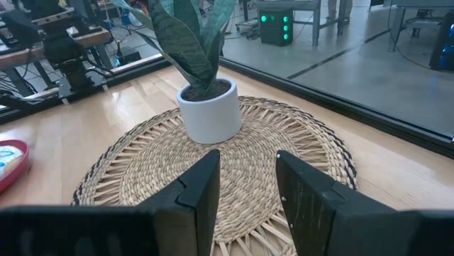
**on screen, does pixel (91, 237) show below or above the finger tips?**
below

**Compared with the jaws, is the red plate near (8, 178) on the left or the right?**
left

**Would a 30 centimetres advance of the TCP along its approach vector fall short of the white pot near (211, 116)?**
nope

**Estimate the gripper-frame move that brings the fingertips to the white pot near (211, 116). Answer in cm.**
3.3 centimetres left; 5.0 centimetres down; 22.8 centimetres forward

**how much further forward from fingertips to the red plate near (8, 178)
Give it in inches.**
8.2 inches

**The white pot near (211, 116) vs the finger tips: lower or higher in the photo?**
higher

